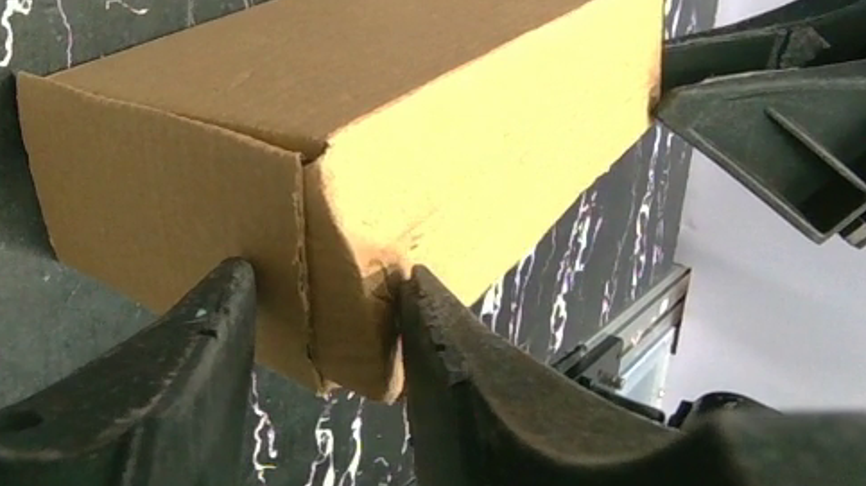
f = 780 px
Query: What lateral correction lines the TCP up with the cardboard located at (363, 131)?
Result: 7 millimetres to the right.
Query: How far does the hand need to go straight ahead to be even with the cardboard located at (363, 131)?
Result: 14 millimetres.
